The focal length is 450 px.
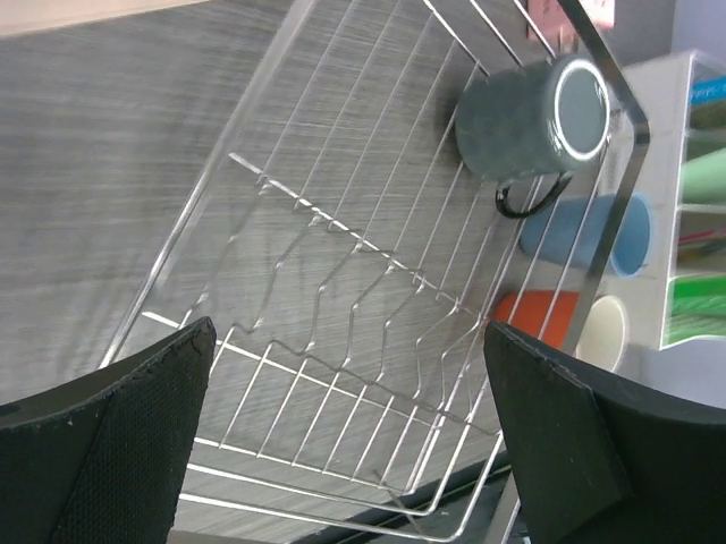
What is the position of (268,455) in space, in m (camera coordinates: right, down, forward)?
(-0.073, 0.137, 0.337)

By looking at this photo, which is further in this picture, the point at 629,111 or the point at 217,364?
the point at 629,111

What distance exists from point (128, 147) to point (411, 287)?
24.3 cm

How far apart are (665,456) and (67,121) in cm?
30.1

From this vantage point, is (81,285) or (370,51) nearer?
(81,285)

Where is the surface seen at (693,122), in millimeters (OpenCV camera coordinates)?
(364, -167, 486)

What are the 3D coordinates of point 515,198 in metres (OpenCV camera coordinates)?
(0.158, -0.079, 0.464)

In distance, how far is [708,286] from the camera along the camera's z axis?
1.578ft

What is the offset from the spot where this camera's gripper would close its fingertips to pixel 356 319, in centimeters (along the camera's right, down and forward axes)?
(-0.3, 1.9, 22.1)

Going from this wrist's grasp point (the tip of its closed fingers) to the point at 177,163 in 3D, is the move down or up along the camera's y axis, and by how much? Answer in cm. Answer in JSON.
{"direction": "up", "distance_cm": 8.9}

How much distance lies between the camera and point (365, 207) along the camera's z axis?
364mm

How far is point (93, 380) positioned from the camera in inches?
3.66

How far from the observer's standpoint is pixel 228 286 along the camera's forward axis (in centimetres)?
30.8

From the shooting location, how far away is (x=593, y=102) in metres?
0.332

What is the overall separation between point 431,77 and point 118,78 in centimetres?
24.6

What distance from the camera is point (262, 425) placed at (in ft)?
1.092

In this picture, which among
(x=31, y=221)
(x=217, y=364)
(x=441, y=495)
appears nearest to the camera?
(x=31, y=221)

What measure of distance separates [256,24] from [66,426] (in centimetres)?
30.0

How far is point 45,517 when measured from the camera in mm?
68

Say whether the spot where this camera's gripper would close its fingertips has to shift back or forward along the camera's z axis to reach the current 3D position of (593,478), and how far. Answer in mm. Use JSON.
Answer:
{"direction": "back", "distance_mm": 66}

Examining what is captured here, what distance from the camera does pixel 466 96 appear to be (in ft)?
1.212

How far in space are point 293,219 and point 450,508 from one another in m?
0.343

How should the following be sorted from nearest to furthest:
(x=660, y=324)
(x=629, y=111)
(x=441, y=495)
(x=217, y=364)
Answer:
(x=217, y=364) < (x=629, y=111) < (x=441, y=495) < (x=660, y=324)

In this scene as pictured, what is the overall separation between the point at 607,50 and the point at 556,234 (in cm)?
16.3

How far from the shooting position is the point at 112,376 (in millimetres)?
95

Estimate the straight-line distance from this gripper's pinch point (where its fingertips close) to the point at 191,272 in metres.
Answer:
0.183

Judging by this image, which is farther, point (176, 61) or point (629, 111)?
point (629, 111)
